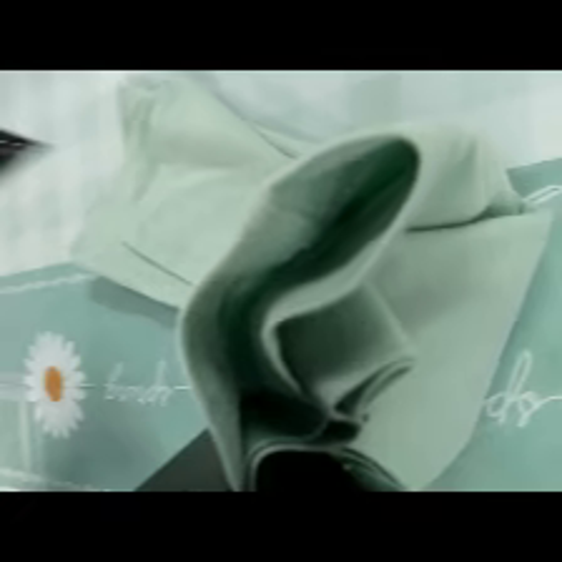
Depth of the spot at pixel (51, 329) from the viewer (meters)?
It's about 0.641 m away.
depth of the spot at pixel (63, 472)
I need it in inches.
Depth: 25.3 in.
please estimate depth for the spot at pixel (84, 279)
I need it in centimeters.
It's about 59.7 cm away.
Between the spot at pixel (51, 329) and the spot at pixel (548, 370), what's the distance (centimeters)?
Around 49.9 cm.
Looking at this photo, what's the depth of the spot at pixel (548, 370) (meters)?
0.322 m, roughly.
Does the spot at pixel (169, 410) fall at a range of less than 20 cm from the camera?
No
